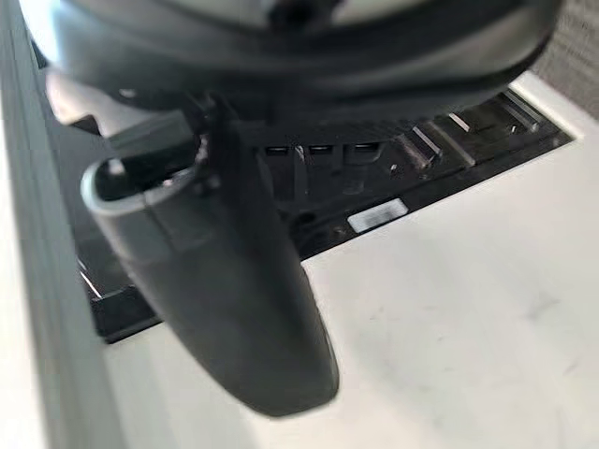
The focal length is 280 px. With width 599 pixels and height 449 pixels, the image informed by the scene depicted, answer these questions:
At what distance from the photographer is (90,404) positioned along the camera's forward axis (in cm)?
11.1

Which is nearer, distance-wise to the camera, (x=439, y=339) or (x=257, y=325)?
(x=257, y=325)

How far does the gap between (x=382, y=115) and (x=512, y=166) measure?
1.012 feet

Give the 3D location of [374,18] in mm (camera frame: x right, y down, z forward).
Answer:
(11, -31, 41)

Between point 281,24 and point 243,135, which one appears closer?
point 281,24

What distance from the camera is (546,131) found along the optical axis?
0.356 meters

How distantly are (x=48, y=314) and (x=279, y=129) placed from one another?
0.125 metres

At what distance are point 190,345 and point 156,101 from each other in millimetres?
48

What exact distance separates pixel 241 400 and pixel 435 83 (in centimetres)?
8.5

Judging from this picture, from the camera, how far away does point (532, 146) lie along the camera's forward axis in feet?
1.071

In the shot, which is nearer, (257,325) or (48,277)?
(257,325)

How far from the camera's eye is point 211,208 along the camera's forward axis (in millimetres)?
47

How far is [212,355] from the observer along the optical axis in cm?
6.2

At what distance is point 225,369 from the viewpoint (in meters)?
0.064

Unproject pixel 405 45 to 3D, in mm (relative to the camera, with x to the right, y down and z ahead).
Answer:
(16, -29, 45)

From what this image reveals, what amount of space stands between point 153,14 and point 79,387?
13.3cm

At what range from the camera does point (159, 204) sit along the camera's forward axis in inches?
1.72

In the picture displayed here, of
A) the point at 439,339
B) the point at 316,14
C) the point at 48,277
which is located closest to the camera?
the point at 316,14

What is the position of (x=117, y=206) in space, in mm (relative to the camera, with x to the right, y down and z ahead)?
(-29, -3, 45)

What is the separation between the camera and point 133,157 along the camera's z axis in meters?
0.048

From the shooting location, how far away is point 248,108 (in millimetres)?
55

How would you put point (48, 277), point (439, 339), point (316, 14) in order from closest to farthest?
1. point (316, 14)
2. point (48, 277)
3. point (439, 339)
